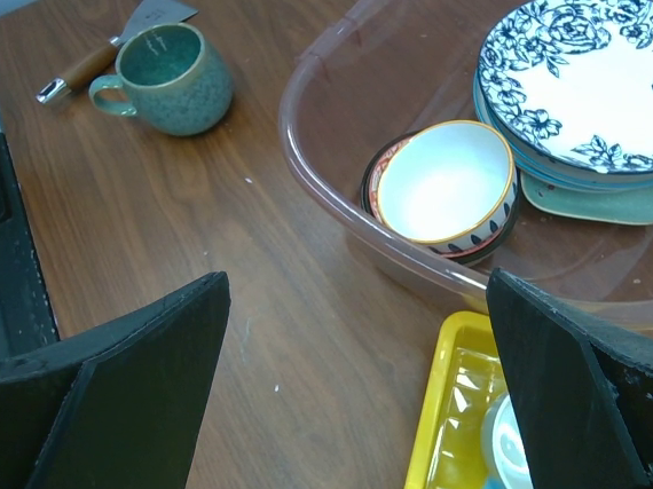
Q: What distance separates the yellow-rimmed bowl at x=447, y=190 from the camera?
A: 37.9 centimeters.
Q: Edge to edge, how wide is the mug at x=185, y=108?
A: 11.6 centimeters.
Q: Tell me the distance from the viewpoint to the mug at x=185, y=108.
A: 45.3 centimeters.
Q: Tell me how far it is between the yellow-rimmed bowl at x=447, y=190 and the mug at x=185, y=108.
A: 27.6 centimeters.
